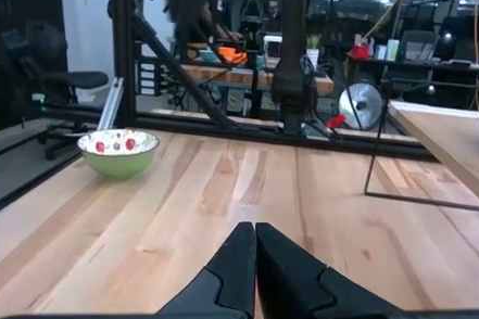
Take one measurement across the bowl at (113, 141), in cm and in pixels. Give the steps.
True span ~ 9.9 cm
Edges: (83, 154), (153, 154)
Apparent span = 153 - 83 = 70 px
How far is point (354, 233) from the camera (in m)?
0.453
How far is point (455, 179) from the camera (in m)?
0.646
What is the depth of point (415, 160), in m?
0.730
